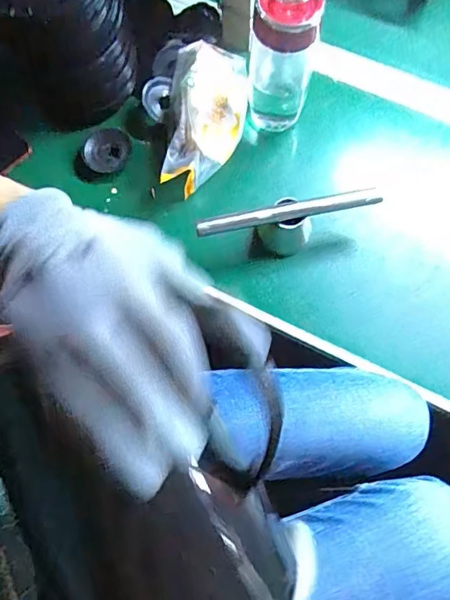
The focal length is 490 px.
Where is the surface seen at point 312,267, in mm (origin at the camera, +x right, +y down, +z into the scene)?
(103, -38, 575)

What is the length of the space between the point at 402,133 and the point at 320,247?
0.204 m

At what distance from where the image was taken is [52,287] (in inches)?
7.71

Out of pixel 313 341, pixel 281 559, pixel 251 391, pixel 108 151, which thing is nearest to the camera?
pixel 251 391

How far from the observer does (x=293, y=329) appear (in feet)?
1.764

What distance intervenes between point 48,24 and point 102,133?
0.126m

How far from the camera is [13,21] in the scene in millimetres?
515

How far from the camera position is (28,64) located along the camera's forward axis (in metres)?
0.579

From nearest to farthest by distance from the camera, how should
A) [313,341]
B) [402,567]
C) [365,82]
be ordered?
[402,567] → [313,341] → [365,82]

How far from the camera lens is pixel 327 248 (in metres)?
0.577

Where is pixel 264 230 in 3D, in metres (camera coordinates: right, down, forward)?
(0.044, -0.079, 0.556)

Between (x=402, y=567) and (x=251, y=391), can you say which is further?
(x=402, y=567)

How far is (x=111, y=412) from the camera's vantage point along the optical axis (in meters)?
0.203

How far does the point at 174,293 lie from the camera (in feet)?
0.706

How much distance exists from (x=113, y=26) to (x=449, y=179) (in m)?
0.471

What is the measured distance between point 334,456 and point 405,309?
0.194 m

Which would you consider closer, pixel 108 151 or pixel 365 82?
pixel 108 151

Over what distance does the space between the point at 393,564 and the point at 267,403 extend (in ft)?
0.760

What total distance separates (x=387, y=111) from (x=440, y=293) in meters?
0.241

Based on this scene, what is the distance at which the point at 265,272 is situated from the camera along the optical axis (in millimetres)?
574

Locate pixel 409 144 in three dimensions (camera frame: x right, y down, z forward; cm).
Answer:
(24.3, -20.5, 64.6)

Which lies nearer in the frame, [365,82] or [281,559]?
[281,559]

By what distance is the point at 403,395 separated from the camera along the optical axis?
1.542ft
